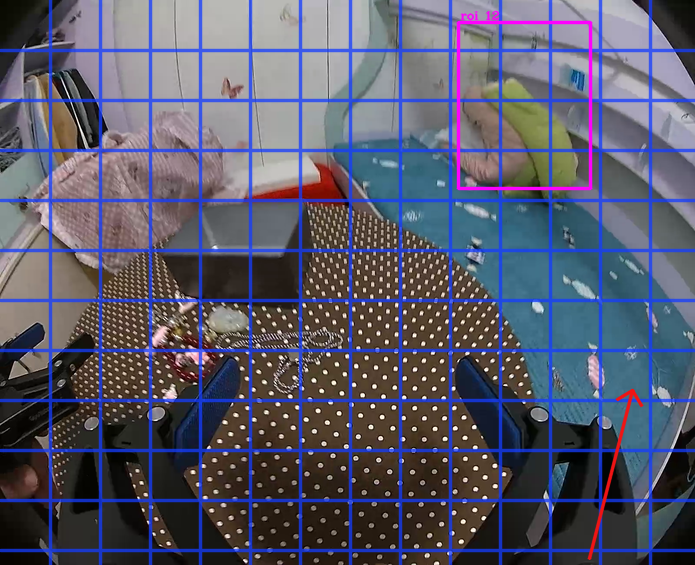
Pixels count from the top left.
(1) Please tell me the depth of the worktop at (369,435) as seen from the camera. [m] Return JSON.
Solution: {"value_m": 0.176}
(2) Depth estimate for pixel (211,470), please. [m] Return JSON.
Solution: {"value_m": 0.149}
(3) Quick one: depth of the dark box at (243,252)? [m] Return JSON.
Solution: {"value_m": 0.218}
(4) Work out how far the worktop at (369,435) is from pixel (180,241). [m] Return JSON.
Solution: {"value_m": 0.258}
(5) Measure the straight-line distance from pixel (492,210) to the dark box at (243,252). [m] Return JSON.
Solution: {"value_m": 1.016}
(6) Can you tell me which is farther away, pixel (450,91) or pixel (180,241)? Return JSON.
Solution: {"value": "pixel (450,91)"}
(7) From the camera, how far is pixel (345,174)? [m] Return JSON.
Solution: {"value_m": 1.225}
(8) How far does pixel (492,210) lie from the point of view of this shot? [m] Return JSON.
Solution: {"value_m": 0.935}
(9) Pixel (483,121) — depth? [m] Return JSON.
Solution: {"value_m": 0.985}
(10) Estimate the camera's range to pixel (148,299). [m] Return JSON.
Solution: {"value_m": 0.277}
